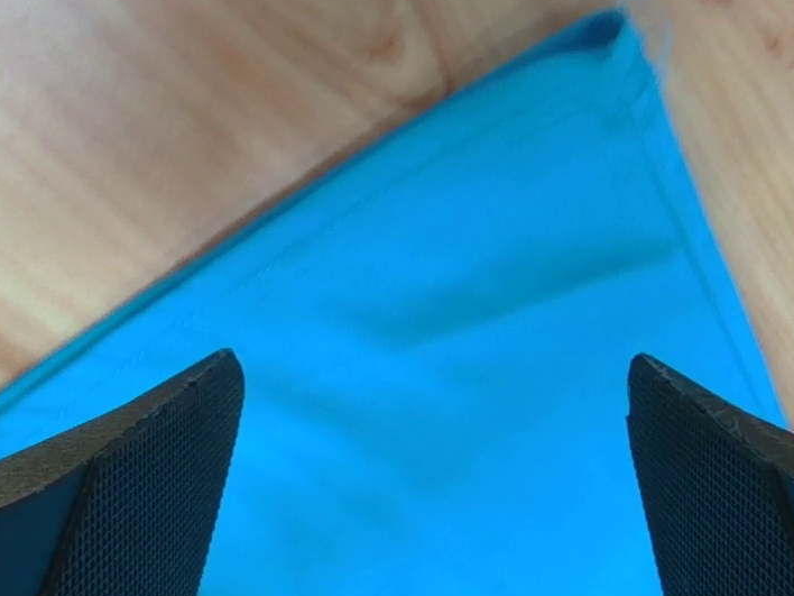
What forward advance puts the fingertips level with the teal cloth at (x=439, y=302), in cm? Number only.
3.9
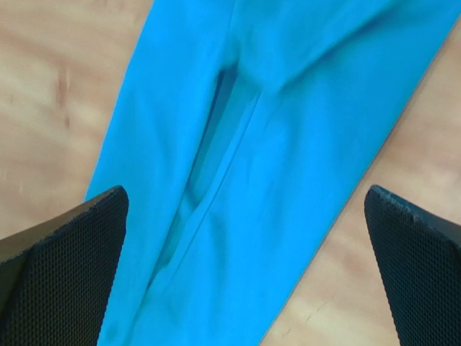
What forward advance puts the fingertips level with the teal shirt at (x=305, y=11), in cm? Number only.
19.2
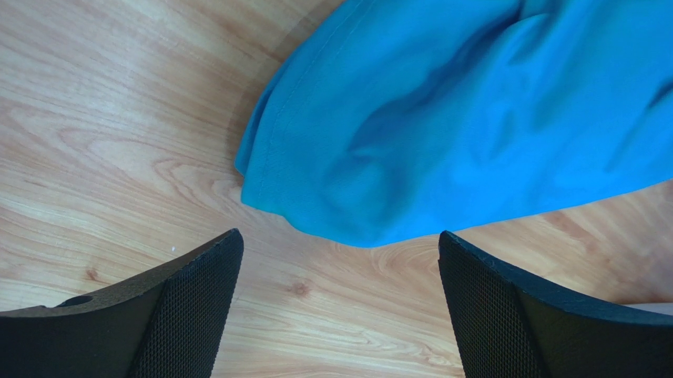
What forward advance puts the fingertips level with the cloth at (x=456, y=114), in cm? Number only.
7.7
